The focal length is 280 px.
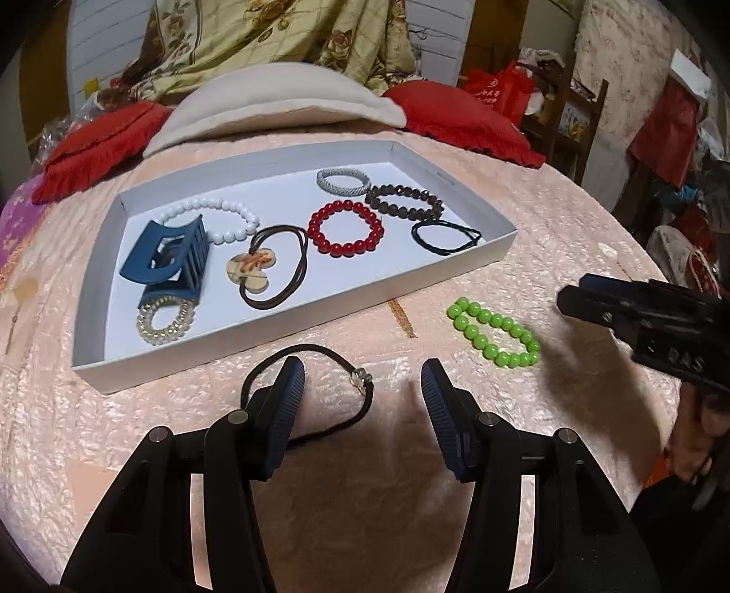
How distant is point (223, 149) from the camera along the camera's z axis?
33.0 cm

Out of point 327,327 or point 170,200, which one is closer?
point 327,327

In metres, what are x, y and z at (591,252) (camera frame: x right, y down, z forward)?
(0.313, -0.063, 0.284)

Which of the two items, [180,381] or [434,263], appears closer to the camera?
[180,381]

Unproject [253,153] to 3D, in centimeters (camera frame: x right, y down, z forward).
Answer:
(-11.4, -15.4, 25.3)

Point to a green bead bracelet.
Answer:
(495, 333)

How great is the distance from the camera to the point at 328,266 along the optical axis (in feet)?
0.646

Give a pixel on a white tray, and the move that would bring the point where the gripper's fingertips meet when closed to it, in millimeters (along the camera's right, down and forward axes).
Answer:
[456, 262], offset (68, -60, 60)

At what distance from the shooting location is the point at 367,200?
25.6cm

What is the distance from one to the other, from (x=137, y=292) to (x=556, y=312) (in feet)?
1.099

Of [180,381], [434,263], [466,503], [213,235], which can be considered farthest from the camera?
[213,235]

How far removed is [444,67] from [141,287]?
1.435 meters

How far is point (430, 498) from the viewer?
4.21 inches

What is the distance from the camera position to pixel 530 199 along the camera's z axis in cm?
34.6

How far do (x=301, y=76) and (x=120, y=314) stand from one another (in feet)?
1.422

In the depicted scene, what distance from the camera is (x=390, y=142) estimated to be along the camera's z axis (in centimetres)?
32.0

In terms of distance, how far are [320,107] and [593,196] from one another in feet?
4.717

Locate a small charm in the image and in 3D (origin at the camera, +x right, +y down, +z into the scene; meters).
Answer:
[360,378], at (0.000, 0.042, 0.144)

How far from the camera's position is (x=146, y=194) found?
21.3 cm

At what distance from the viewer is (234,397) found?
129 mm
